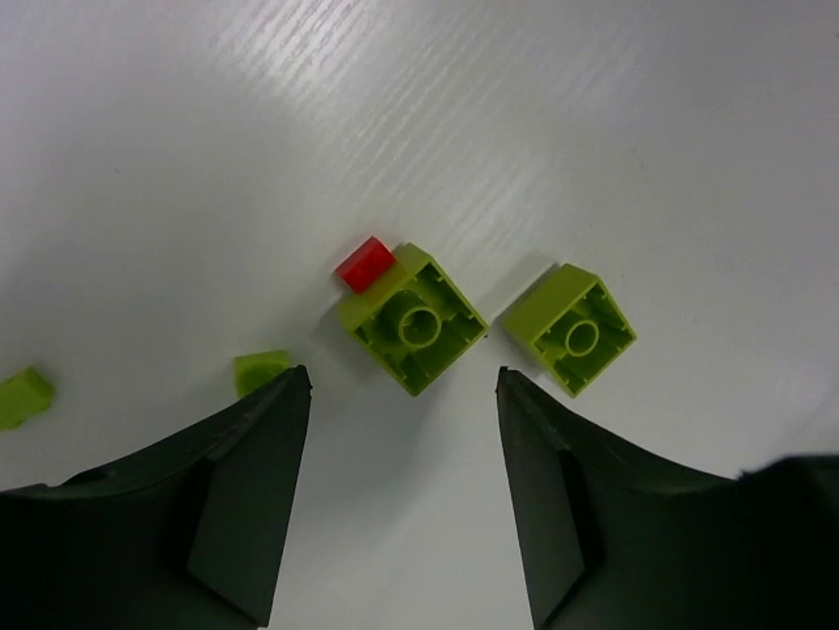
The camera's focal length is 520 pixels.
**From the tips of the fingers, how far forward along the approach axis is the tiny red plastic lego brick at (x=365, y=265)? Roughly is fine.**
Roughly 3 cm.

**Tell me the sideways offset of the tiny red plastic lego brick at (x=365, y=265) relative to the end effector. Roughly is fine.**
1 cm left, more or less.

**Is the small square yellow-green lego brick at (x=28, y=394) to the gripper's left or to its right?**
Left for the small square yellow-green lego brick at (x=28, y=394).

